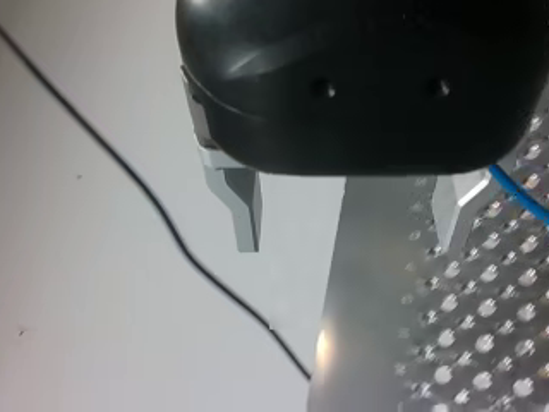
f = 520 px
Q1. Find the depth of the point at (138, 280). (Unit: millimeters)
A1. 1113 millimetres

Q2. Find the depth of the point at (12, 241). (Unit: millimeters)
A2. 1267 millimetres

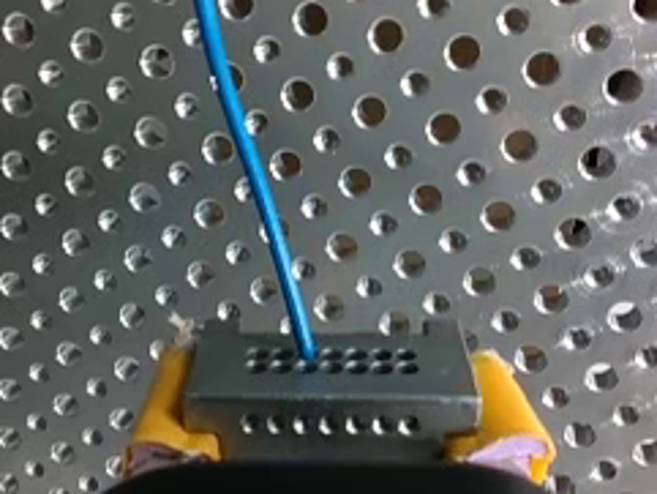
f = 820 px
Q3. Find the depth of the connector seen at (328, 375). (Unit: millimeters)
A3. 117 millimetres

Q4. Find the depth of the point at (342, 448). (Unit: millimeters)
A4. 115 millimetres

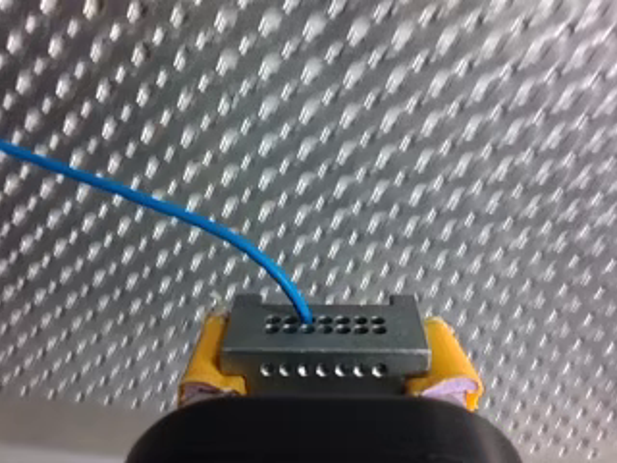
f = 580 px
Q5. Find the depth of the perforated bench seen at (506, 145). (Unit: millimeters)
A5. 272 millimetres

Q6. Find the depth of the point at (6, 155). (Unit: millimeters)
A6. 302 millimetres

